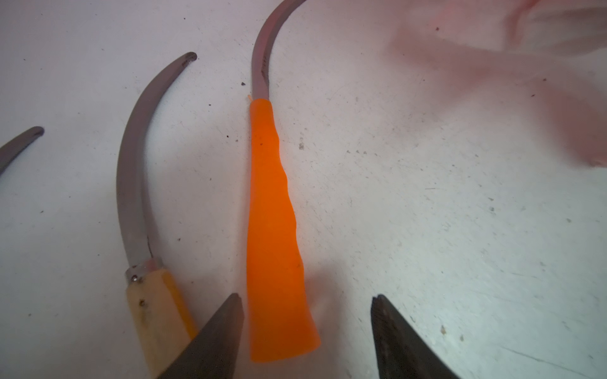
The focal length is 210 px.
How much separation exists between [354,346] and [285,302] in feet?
0.148

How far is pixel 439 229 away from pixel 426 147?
0.173 feet

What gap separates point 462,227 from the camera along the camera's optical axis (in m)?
0.129

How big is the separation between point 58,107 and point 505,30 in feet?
1.220

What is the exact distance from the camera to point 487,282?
0.391 ft

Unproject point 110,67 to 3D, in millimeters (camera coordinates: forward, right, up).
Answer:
(177, -163, 93)

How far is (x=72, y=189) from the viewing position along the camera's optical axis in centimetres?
14.2

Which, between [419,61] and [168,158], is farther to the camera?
[419,61]

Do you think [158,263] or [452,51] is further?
[452,51]

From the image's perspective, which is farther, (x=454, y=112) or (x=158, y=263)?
(x=454, y=112)

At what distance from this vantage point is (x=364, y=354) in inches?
4.30

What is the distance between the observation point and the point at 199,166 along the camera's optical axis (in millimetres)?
146

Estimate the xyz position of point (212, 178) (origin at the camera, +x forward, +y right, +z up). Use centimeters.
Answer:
(14.2, -6.2, 0.5)

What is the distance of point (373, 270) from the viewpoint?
0.401 feet

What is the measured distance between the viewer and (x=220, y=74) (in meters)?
0.173

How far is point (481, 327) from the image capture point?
11.2 cm

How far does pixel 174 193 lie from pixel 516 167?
227 mm

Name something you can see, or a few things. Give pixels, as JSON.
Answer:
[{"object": "orange handle", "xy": [272, 229]}]
